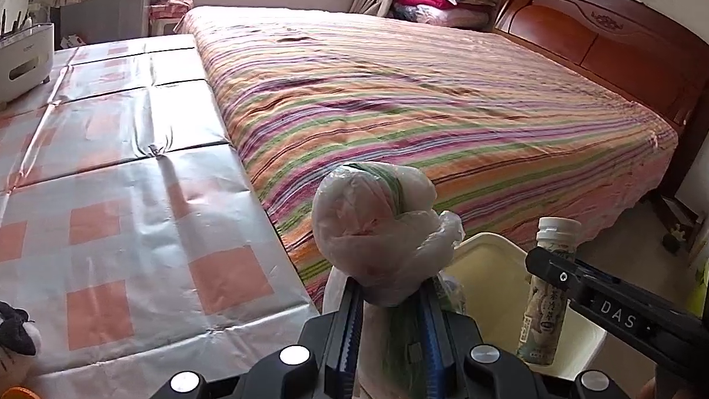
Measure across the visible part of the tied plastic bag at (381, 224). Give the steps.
Real span ≈ 4.3 cm
Endpoints: (331, 264), (433, 184)
Span in the image = sqrt((433 - 331)^2 + (264 - 184)^2) = 130 px
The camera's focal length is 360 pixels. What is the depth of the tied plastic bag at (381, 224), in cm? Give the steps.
Depth = focal length * real span / span in the image = 360 * 4.3 / 130 = 11.9 cm
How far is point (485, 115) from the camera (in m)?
0.687
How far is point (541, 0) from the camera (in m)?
2.099
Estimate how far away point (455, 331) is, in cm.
8.9
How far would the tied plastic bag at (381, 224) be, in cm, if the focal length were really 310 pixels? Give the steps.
Depth = focal length * real span / span in the image = 310 * 4.3 / 130 = 10.3 cm
